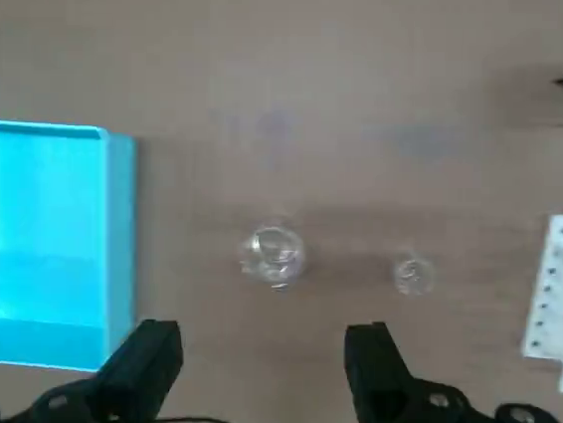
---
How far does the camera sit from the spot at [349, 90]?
21.0 inches

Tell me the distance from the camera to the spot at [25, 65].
21.8 inches

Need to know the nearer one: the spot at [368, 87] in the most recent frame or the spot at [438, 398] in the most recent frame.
the spot at [438, 398] in the most recent frame

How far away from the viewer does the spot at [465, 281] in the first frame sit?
22.4 inches

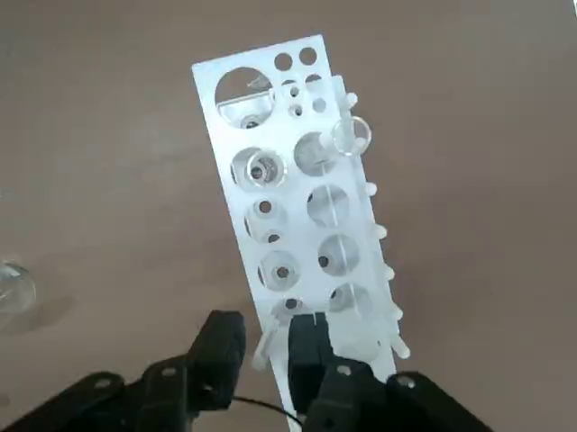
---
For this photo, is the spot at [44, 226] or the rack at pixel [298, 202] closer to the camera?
the rack at pixel [298, 202]

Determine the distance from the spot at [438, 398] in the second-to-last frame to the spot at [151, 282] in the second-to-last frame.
22.2 inches

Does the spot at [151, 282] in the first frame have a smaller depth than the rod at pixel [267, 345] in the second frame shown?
no

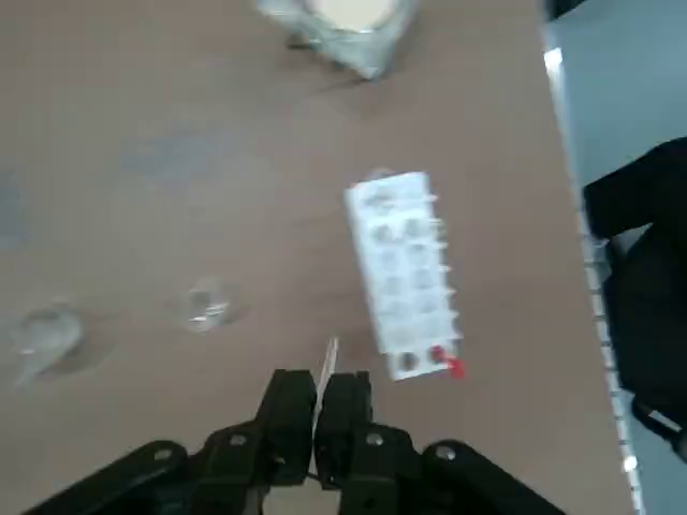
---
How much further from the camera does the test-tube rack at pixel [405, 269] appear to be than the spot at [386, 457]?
13.8 inches

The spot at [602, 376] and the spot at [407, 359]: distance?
13.2 inches

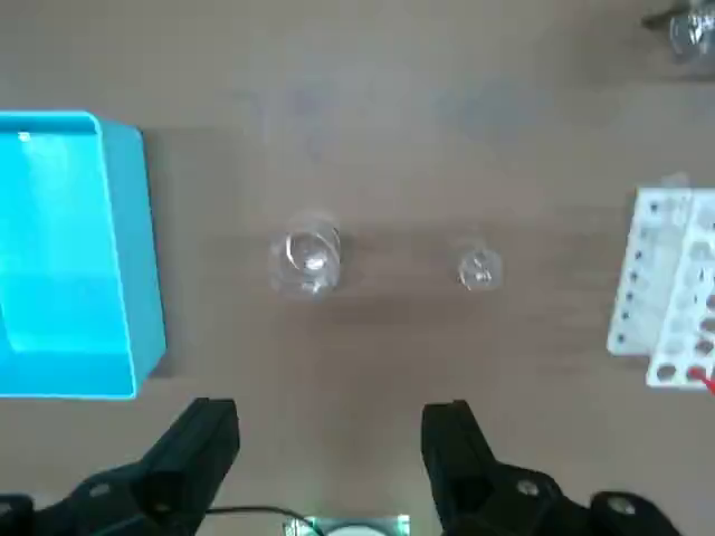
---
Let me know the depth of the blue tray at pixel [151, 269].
21.5 inches

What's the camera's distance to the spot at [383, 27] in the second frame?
10.7 inches

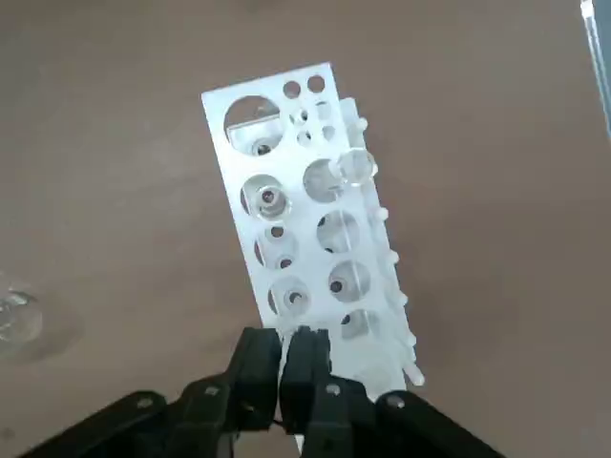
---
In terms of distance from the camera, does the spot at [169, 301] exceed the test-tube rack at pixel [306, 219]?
yes

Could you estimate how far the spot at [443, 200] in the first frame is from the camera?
21.7 inches

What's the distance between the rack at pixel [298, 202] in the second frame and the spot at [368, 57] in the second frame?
6.3 inches

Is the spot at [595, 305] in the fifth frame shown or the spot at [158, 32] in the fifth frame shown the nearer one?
the spot at [158, 32] in the fifth frame shown

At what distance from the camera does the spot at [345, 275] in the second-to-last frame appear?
22.3 inches

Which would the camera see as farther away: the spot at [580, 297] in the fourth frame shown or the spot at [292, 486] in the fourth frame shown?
the spot at [292, 486] in the fourth frame shown

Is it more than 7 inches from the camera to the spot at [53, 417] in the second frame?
no

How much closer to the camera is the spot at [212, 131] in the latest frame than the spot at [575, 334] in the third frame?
15.5 inches

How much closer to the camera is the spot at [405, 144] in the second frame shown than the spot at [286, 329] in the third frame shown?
10.2 inches

